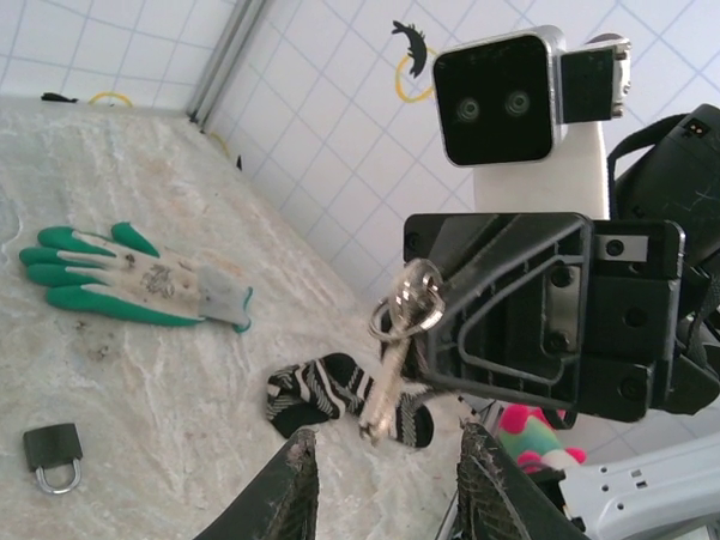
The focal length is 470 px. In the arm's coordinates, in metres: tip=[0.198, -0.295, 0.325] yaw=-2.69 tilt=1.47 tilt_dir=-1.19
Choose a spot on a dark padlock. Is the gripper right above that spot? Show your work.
Dark padlock: pixel (54, 457)
Spot straight below the gripper: below the picture
Gap right in the picture ≈ -0.070 m
Gap up in the picture ≈ 0.144 m
Picture right, in the arm's axes = (cos(yaw), sin(yaw)) = (cos(-2.69), sin(-2.69)) = (-0.900, -0.436)
Picture up, in the arm's axes = (-sin(yaw), cos(yaw)) = (0.436, -0.900)
Move = gap right · picture right + gap up · picture up = -0.070 · (-0.900, -0.436) + 0.144 · (0.436, -0.900) = (0.126, -0.099) m
New position = tip + move = (0.198, -0.295) + (0.126, -0.099) = (0.324, -0.394) m
Length of the move = √(0.126² + (-0.099)²) = 0.160 m
Lined up (within 0.02 m)? 0.160 ≥ 0.02, so no
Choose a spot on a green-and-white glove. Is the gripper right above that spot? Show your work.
Green-and-white glove: pixel (133, 281)
Spot straight below the gripper: below the picture
Gap right in the picture ≈ -0.099 m
Gap up in the picture ≈ 0.329 m
Picture right, in the arm's axes = (cos(yaw), sin(yaw)) = (cos(-2.69), sin(-2.69)) = (-0.900, -0.436)
Picture up, in the arm's axes = (-sin(yaw), cos(yaw)) = (0.436, -0.900)
Move = gap right · picture right + gap up · picture up = -0.099 · (-0.900, -0.436) + 0.329 · (0.436, -0.900) = (0.233, -0.253) m
New position = tip + move = (0.198, -0.295) + (0.233, -0.253) = (0.431, -0.548) m
Length of the move = √(0.233² + (-0.253)²) = 0.344 m
Lined up (within 0.02 m)? 0.344 ≥ 0.02, so no
